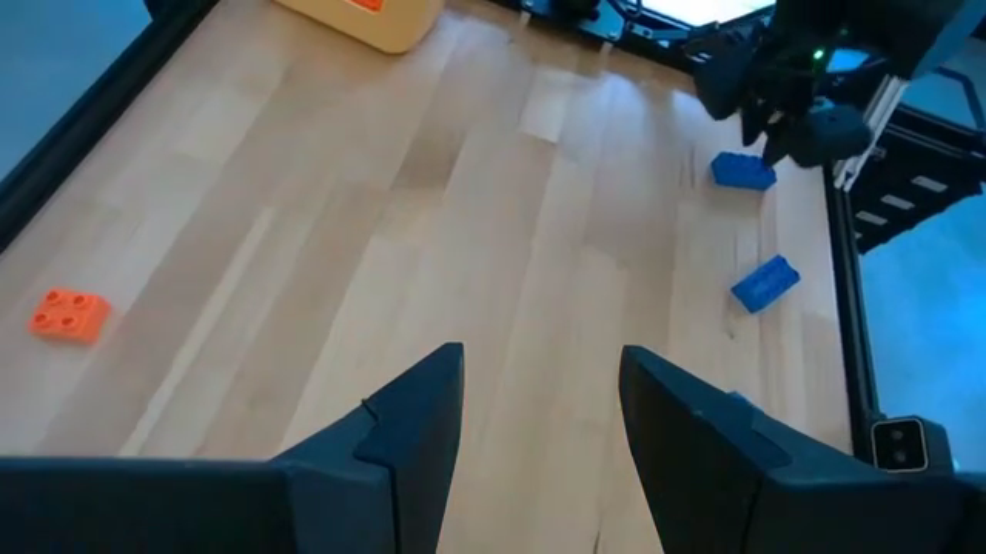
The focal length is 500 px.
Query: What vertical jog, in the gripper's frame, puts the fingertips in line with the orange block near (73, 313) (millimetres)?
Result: Shift 82 millimetres down.
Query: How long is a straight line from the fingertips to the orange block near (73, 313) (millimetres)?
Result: The gap is 384 millimetres.
